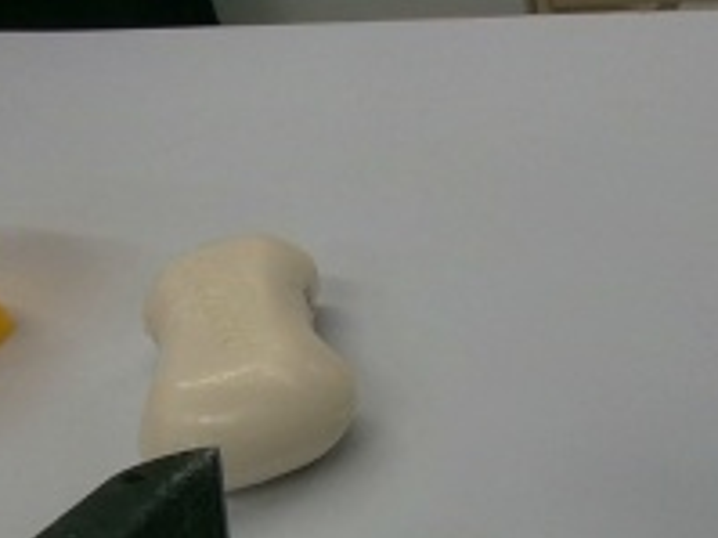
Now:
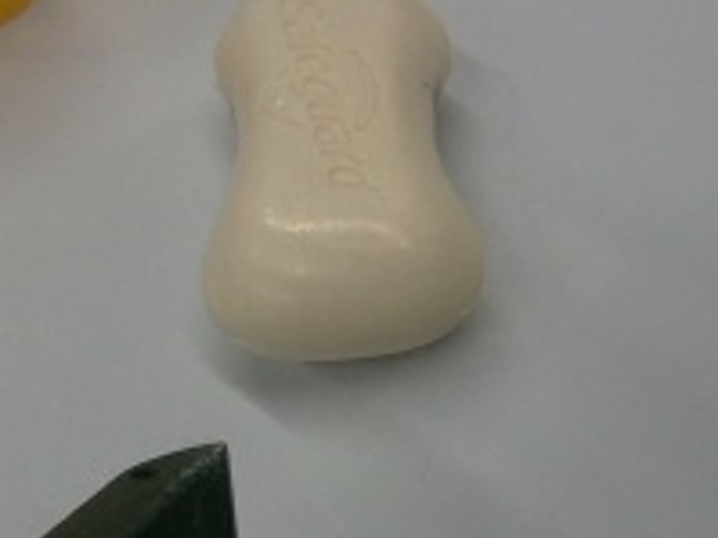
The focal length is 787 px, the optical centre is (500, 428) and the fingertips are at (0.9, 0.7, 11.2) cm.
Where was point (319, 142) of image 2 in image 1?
[214, 329]
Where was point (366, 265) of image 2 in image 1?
[255, 395]
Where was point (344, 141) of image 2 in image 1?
[232, 323]
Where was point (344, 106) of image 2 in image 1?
[231, 305]
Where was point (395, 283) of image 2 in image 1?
[280, 403]
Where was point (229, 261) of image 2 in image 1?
[156, 420]
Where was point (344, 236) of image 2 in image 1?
[236, 379]
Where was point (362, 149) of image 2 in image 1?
[245, 324]
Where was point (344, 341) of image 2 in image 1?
[250, 458]
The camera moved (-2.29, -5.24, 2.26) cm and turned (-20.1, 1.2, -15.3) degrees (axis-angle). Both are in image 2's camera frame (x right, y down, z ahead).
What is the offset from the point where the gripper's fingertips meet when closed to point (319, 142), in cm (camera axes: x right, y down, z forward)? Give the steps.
Same point in image 1: (214, 329)
Lens distortion: small
Without the rotation = (214, 329) rotated by (20.1, -1.2, 15.3) degrees = (237, -67)
Parallax in y = -67 - 142 = -209 px
Pixels from centre = -67 - 428 = -495 px
Depth = (focal length * move down - pixels from centre * move ahead) / parallax = (787 * (-5.24) - (-495) * 2.26) / (-209) = (-4123.88 - (-1118.7)) / (-209) = -3005.18 / (-209) = 14.4 cm
Right of the camera = (x - centre x) * depth / focal length = (319 - 500) * 14.4 / 787 = -3.3 cm
Down from the camera = (y - centre y) * depth / focal length = (142 - 428) * 14.4 / 787 = -5.2 cm
From the fingertips = (right, down, depth) - fingertips = (-3.3, -5.2, 14.4) - (0.9, 0.7, 11.2) = (-4.2, -5.9, 3.2) cm
Between the fingers? no
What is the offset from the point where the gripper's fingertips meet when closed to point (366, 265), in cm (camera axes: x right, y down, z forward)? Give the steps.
Same point in image 1: (255, 395)
Lens distortion: small
Without the rotation = (255, 395) rotated by (20.1, -1.2, 15.3) degrees = (271, 28)
Parallax in y = 28 - 265 = -237 px
Pixels from centre = 28 - 428 = -400 px
Depth = (focal length * move down - pixels from centre * move ahead) / parallax = (787 * (-5.24) - (-400) * 2.26) / (-237) = (-4123.88 - (-904)) / (-237) = -3219.88 / (-237) = 13.6 cm
Right of the camera = (x - centre x) * depth / focal length = (366 - 500) * 13.6 / 787 = -2.3 cm
Down from the camera = (y - centre y) * depth / focal length = (265 - 428) * 13.6 / 787 = -2.8 cm
From the fingertips = (right, down, depth) - fingertips = (-2.3, -2.8, 13.6) - (0.9, 0.7, 11.2) = (-3.2, -3.5, 2.4) cm
Between the fingers? no
